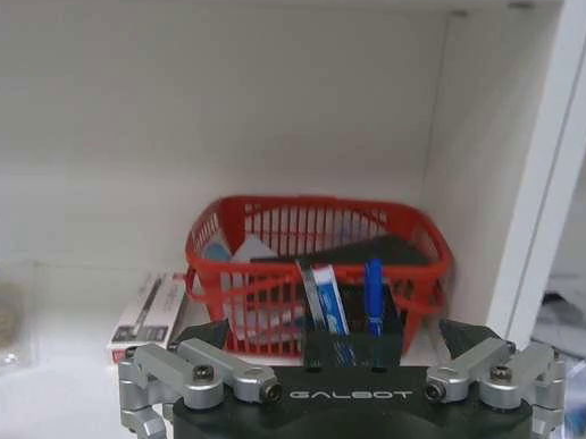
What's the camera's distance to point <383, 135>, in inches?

20.4 in, roughly.

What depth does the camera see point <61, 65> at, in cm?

Point <61, 65> sits about 50.2 cm away.

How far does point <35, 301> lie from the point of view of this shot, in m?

Roughly 0.526 m.

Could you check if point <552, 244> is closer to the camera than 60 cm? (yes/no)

Yes.

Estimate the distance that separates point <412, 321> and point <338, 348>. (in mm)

Straight line: 134 mm.

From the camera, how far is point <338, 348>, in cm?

I'd estimate 31.3 cm.

